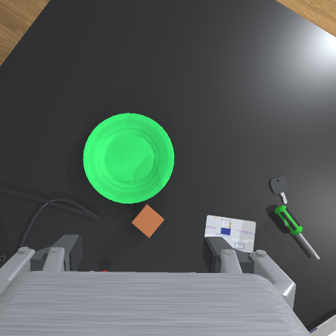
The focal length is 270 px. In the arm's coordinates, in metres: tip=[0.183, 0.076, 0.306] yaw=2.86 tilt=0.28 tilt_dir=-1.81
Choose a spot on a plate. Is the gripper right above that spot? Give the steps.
Plate: at (128, 158)
Going straight down, the gripper lands at: (145, 211)
Error right in the picture ~ -0.031 m
Error up in the picture ~ 0.091 m
Picture right, in the arm's axes = (cos(yaw), sin(yaw)) = (cos(2.86), sin(2.86)) = (-0.961, 0.278)
Picture up, in the arm's axes = (-sin(yaw), cos(yaw)) = (-0.278, -0.961)
Move = error right * picture right + error up * picture up = -0.031 * (-0.961, 0.278) + 0.091 * (-0.278, -0.961) = (0.004, -0.096) m
Goal = tip + move = (0.183, 0.076) + (0.004, -0.096) = (0.187, -0.020) m
Distance to move = sqrt(0.004**2 + (-0.096)**2) = 0.096 m
Lined up (within 0.02 m)? 0.096 >= 0.02, so no
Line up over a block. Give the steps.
Block: at (148, 220)
Going straight down, the gripper lands at: (145, 211)
Error right in the picture ~ 0.004 m
Error up in the picture ~ -0.014 m
Picture right, in the arm's axes = (cos(yaw), sin(yaw)) = (cos(2.86), sin(2.86)) = (-0.961, 0.278)
Picture up, in the arm's axes = (-sin(yaw), cos(yaw)) = (-0.278, -0.961)
Move = error right * picture right + error up * picture up = 0.004 * (-0.961, 0.278) + (-0.014) * (-0.278, -0.961) = (0.000, 0.015) m
Goal = tip + move = (0.183, 0.076) + (0.000, 0.015) = (0.183, 0.091) m
Distance to move = sqrt(0.000**2 + 0.015**2) = 0.015 m
Already lined up (within 0.02 m)? 0.015 < 0.02, so yes
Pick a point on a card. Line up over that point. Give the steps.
Card: at (232, 231)
Going straight down, the gripper lands at: (145, 211)
Error right in the picture ~ 0.153 m
Error up in the picture ~ -0.035 m
Picture right, in the arm's axes = (cos(yaw), sin(yaw)) = (cos(2.86), sin(2.86)) = (-0.961, 0.278)
Picture up, in the arm's axes = (-sin(yaw), cos(yaw)) = (-0.278, -0.961)
Move = error right * picture right + error up * picture up = 0.153 * (-0.961, 0.278) + (-0.035) * (-0.278, -0.961) = (-0.137, 0.076) m
Goal = tip + move = (0.183, 0.076) + (-0.137, 0.076) = (0.046, 0.152) m
Distance to move = sqrt((-0.137)**2 + 0.076**2) = 0.157 m
Already lined up (within 0.02 m)? 0.157 >= 0.02, so no
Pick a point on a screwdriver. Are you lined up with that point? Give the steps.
Screwdriver: at (292, 225)
Going straight down, the gripper lands at: (145, 211)
Error right in the picture ~ 0.246 m
Error up in the picture ~ -0.020 m
Picture right, in the arm's axes = (cos(yaw), sin(yaw)) = (cos(2.86), sin(2.86)) = (-0.961, 0.278)
Picture up, in the arm's axes = (-sin(yaw), cos(yaw)) = (-0.278, -0.961)
Move = error right * picture right + error up * picture up = 0.246 * (-0.961, 0.278) + (-0.020) * (-0.278, -0.961) = (-0.231, 0.088) m
Goal = tip + move = (0.183, 0.076) + (-0.231, 0.088) = (-0.048, 0.164) m
Distance to move = sqrt((-0.231)**2 + 0.088**2) = 0.247 m
Lined up (within 0.02 m)? 0.247 >= 0.02, so no
